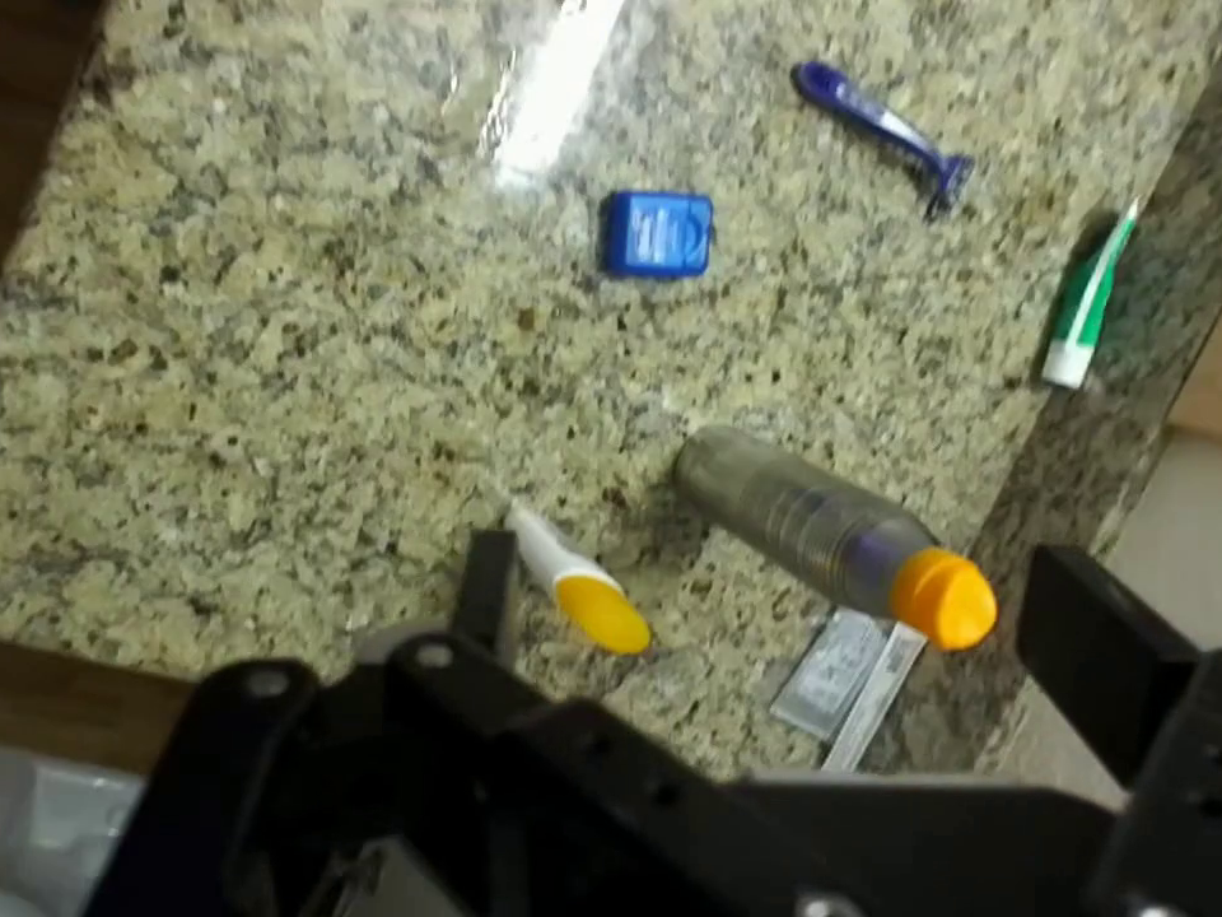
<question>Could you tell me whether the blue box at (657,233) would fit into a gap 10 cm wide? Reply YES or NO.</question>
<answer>YES</answer>
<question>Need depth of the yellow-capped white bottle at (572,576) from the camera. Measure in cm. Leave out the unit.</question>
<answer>40.1</answer>
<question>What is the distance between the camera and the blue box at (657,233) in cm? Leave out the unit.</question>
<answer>45.1</answer>
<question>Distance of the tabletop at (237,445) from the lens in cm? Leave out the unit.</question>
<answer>42.1</answer>
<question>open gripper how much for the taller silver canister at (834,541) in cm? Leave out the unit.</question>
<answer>4.7</answer>
